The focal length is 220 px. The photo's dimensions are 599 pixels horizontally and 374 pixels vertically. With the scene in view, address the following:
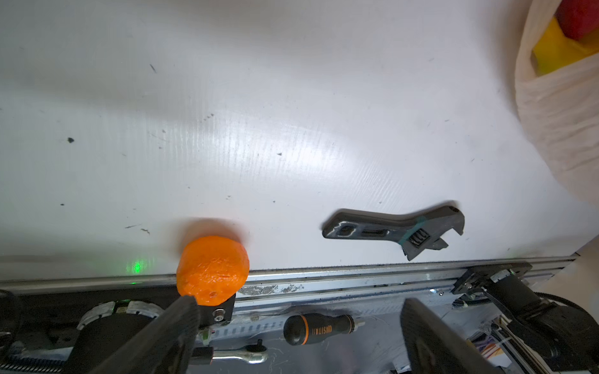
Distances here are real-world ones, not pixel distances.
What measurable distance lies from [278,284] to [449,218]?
217mm

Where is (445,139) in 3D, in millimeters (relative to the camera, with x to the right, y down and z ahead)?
(136, -42, 201)

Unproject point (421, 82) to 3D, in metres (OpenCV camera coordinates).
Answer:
(0.092, -0.074, 0.163)

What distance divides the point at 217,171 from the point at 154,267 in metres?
0.114

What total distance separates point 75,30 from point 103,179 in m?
0.082

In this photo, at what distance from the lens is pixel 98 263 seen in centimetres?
18.2

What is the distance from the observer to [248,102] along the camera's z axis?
14.0 centimetres

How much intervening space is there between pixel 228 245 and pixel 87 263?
119mm

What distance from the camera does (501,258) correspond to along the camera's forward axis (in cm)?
40.3

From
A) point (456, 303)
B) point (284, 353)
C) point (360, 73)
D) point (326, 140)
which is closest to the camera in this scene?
point (360, 73)

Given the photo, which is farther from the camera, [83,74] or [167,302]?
[167,302]

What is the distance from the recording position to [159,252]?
0.192m

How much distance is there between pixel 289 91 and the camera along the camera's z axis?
0.469ft

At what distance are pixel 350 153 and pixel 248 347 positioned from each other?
0.956 feet

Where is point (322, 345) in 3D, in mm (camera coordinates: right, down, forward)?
(44, 281, 406)

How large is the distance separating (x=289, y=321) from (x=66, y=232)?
0.795 ft

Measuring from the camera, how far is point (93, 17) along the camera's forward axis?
103 millimetres

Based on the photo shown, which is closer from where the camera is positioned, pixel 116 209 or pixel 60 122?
pixel 60 122

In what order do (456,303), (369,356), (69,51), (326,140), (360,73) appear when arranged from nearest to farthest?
1. (69,51)
2. (360,73)
3. (326,140)
4. (456,303)
5. (369,356)

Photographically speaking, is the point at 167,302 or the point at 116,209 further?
the point at 167,302

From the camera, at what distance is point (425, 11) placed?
13.7 cm

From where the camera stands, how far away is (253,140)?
0.155 metres

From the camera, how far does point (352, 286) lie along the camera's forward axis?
311 millimetres
